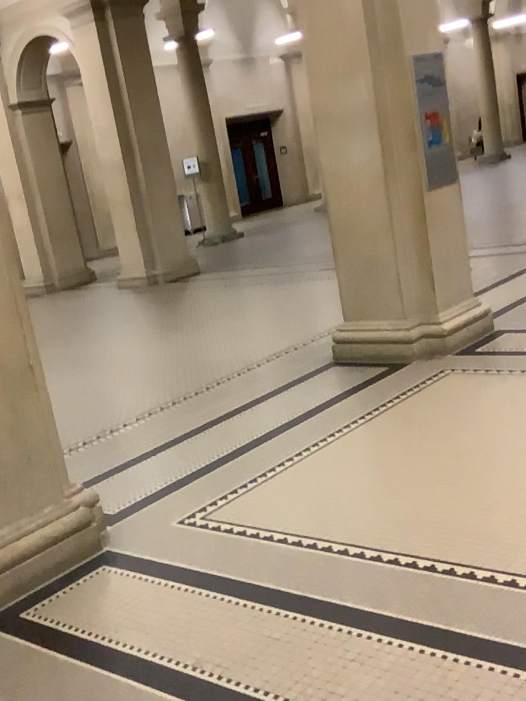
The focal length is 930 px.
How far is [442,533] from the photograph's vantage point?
386 centimetres

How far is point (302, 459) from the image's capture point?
4953mm

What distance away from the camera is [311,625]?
329 centimetres

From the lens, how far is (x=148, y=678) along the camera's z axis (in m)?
3.10

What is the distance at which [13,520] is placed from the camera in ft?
13.3

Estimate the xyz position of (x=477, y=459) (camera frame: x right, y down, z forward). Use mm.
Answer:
(1032, 524, 4548)

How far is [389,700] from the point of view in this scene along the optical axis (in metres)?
2.77

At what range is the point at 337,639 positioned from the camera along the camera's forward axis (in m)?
3.17

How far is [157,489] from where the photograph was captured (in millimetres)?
4779

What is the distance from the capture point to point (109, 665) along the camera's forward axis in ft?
10.6
